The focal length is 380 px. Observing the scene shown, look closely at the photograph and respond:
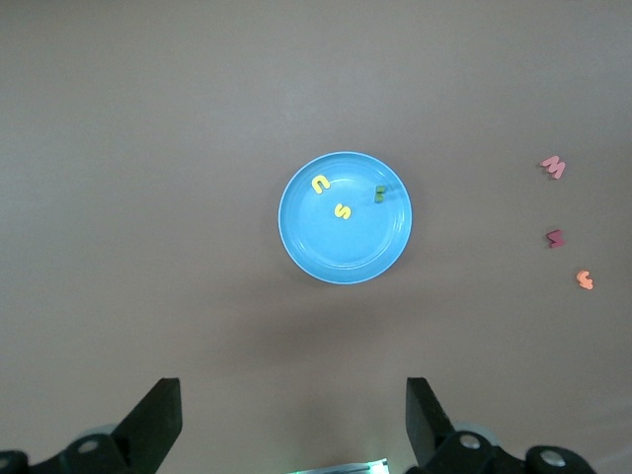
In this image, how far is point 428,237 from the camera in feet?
1.95

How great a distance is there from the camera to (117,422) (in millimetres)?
651

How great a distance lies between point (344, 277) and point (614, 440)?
0.55 metres

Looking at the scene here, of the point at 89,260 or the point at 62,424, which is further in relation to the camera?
the point at 62,424

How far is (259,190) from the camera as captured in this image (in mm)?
583

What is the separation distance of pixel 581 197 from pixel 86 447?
67.8cm

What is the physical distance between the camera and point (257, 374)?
63.5 centimetres

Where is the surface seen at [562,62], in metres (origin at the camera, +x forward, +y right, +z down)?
(0.548, 0.351, -0.258)

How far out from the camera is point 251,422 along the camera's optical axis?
25.60 inches

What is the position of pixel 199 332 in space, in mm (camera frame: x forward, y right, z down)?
(623, -194, 148)

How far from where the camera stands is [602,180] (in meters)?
0.58

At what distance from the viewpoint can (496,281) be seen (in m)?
0.60

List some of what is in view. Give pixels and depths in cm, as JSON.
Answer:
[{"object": "blue plate", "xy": [345, 268], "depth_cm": 59.1}]

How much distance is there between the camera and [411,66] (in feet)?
1.80

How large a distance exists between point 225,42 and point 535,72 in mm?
450

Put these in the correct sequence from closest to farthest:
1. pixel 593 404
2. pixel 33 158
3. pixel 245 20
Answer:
pixel 245 20 → pixel 33 158 → pixel 593 404

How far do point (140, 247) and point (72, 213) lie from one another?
0.380 feet

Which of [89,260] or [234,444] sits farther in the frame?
[234,444]
